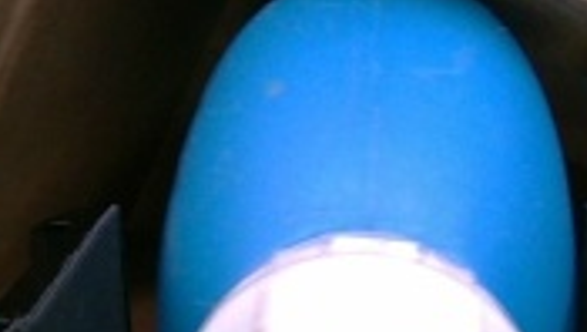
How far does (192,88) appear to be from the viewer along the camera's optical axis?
243 mm

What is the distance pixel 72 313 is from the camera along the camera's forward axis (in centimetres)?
8.0

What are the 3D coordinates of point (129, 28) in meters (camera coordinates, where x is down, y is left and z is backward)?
(-0.028, 0.035, -0.155)

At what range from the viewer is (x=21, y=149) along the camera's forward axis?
0.418 ft

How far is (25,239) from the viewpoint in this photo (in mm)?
143

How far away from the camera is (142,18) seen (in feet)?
0.526

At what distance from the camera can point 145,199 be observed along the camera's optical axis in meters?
0.248

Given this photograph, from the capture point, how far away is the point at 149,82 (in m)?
0.192

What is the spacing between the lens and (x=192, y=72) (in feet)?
0.782

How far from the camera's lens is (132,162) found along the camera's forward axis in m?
0.215
